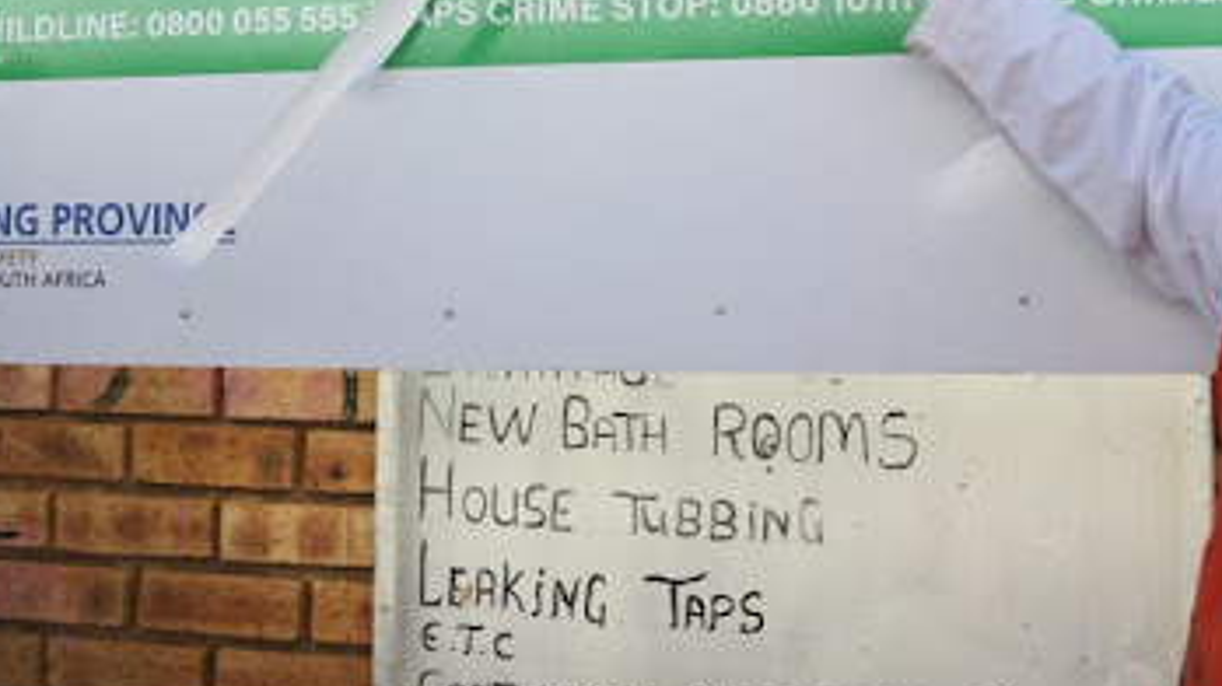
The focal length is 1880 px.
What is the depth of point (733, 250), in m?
1.394
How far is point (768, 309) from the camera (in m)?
1.387
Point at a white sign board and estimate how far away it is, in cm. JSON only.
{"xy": [789, 589], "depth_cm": 215.9}
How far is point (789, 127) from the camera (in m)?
1.390
